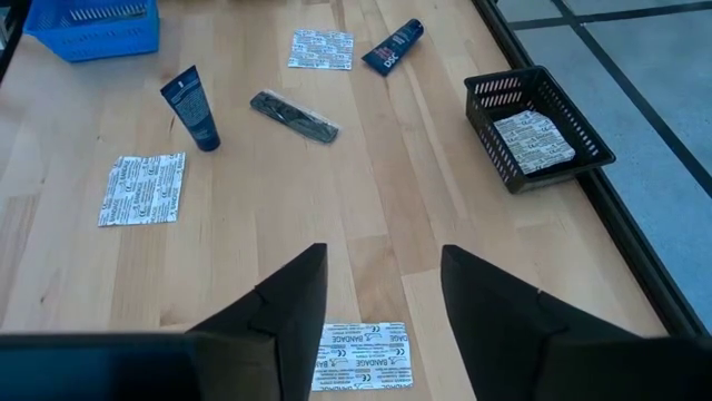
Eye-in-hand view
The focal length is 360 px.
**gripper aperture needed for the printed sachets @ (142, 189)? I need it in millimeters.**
86

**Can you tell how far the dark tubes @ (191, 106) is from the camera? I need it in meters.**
0.382

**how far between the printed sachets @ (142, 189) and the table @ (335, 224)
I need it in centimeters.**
22.4

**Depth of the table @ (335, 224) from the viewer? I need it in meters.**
0.396

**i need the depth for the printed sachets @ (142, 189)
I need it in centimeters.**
40.9

